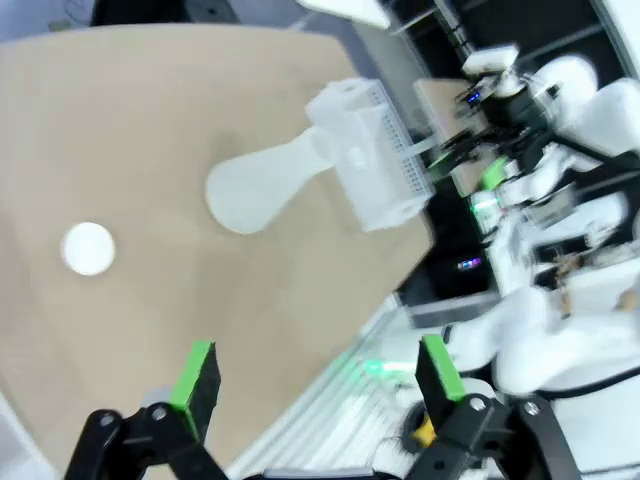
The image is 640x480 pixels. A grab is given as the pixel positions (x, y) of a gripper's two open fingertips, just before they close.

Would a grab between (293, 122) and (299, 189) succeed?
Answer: Yes

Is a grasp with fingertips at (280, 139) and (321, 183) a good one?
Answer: Yes

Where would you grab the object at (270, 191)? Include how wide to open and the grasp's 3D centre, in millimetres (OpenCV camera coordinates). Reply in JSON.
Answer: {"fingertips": [[280, 134], [312, 187]], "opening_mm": 67, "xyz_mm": [-23, -92, 379]}

